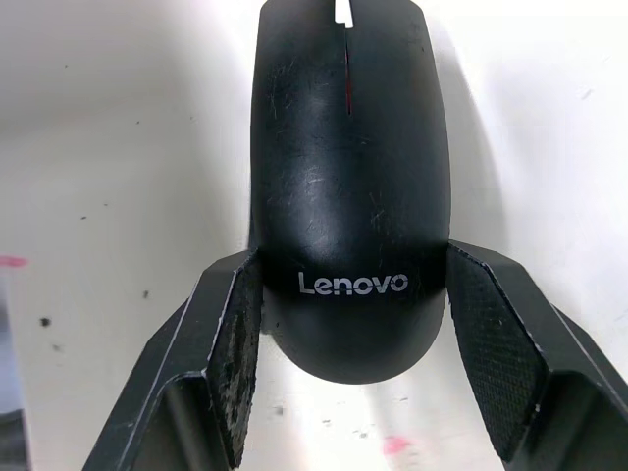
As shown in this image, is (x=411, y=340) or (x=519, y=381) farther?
(x=411, y=340)

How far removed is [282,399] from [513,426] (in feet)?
0.280

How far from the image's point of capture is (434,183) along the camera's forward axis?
0.313 ft

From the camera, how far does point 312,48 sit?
0.097 m

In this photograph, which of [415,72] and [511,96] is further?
[511,96]

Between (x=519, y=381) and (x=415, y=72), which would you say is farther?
(x=415, y=72)

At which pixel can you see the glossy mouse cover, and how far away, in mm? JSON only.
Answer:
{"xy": [347, 186], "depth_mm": 89}

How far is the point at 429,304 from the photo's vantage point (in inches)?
3.66

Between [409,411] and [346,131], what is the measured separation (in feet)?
0.323

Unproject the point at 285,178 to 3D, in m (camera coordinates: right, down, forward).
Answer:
(-0.007, -0.014, 0.093)

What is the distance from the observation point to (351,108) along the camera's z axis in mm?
92

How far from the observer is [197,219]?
13.4 cm

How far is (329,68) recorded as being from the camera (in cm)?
9.5

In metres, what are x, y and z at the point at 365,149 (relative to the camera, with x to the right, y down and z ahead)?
(0.012, -0.020, 0.091)

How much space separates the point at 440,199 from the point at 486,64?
79 millimetres

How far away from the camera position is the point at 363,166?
90 millimetres

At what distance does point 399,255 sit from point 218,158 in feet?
0.256

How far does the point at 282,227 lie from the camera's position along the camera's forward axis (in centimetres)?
9.1
